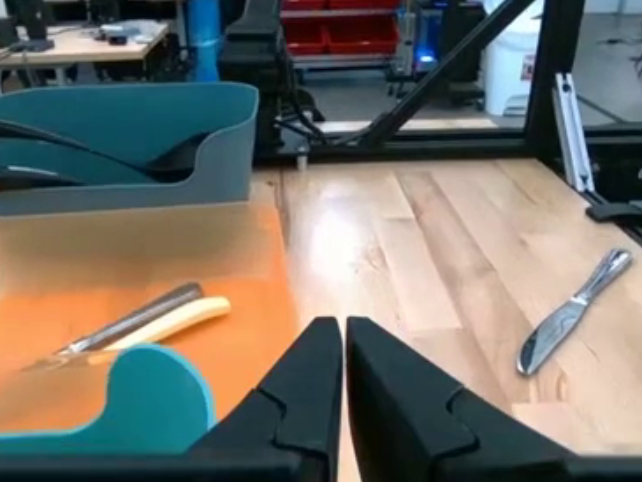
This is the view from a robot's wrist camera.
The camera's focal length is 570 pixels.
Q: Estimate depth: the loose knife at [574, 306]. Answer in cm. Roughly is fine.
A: 45
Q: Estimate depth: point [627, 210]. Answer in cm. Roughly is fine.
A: 60
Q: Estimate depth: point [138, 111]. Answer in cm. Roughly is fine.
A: 60
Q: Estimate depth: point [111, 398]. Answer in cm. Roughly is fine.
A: 23
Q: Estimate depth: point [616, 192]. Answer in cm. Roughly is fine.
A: 79
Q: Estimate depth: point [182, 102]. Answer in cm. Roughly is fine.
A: 61
